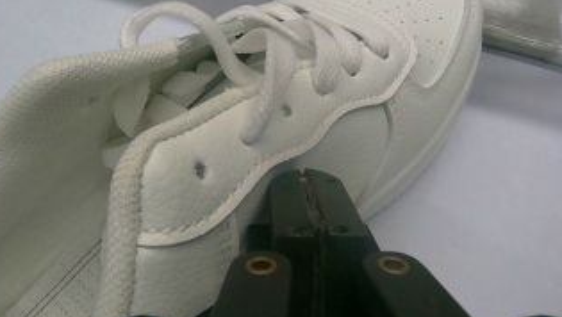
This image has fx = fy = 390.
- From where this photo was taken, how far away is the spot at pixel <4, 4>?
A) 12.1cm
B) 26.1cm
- B
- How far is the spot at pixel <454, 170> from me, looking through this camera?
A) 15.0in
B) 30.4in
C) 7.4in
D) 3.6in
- C
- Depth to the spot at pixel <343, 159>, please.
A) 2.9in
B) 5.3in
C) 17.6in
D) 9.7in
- B
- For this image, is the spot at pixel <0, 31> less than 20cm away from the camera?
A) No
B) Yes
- A
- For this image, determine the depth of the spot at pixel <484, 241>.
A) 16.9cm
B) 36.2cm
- A
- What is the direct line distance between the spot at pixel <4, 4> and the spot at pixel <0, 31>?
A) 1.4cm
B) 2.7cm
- B
